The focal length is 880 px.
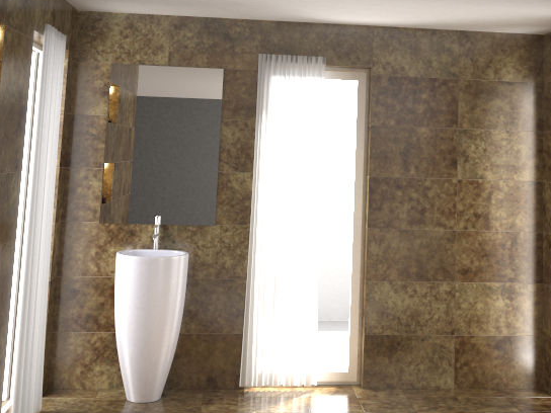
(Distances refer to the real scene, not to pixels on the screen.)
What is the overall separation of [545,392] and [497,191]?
139 cm

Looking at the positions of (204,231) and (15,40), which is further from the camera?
(204,231)

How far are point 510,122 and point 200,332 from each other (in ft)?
8.53

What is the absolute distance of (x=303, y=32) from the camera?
6.12 m

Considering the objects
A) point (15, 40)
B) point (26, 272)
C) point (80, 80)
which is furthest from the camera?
point (80, 80)

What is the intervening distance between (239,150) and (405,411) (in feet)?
6.56

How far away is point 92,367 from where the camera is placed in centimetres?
621

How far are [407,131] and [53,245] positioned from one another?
2485 millimetres

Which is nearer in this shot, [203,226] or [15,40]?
[15,40]

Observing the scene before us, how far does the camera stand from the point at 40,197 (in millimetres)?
5181

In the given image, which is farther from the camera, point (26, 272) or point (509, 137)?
point (509, 137)

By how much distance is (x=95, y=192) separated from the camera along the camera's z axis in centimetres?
614

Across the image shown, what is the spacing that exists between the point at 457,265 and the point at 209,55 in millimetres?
2284

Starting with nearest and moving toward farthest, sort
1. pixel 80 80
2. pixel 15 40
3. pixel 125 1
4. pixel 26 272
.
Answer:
pixel 15 40
pixel 26 272
pixel 125 1
pixel 80 80

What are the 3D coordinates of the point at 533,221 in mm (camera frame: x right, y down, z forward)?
(1842, 111, 6278)

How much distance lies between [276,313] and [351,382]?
2.44ft

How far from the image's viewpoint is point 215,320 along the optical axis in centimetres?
623

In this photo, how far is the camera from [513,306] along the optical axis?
20.7 feet

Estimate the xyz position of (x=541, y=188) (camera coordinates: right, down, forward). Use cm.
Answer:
(191, -12, 627)

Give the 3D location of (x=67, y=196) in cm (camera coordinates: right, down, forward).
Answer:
(-139, -8, 613)

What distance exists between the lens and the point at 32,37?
15.9ft

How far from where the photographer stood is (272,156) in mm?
6162

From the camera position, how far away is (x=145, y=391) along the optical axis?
5887 mm
